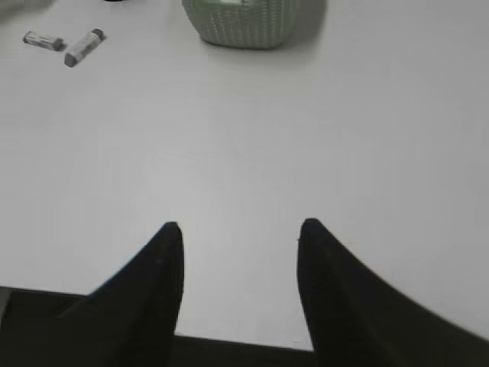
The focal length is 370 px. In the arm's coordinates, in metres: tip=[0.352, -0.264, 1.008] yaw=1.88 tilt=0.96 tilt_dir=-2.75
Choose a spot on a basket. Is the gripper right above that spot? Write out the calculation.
Basket: at (243, 23)
Going straight down, the gripper lands at: (269, 334)
Error right in the picture ≈ -0.012 m
Error up in the picture ≈ 0.322 m
Picture right, in the arm's axes = (cos(yaw), sin(yaw)) = (cos(1.88), sin(1.88)) = (-0.304, 0.953)
Picture up, in the arm's axes = (-sin(yaw), cos(yaw)) = (-0.953, -0.304)
Move = error right × picture right + error up × picture up = -0.012 × (-0.304, 0.953) + 0.322 × (-0.953, -0.304) = (-0.303, -0.109) m
Target = tip + move = (0.352, -0.264) + (-0.303, -0.109) = (0.049, -0.373) m
Length of the move = √((-0.303)² + (-0.109)²) = 0.322 m
Lined up (within 0.02 m)? 0.322 ≥ 0.02, so no
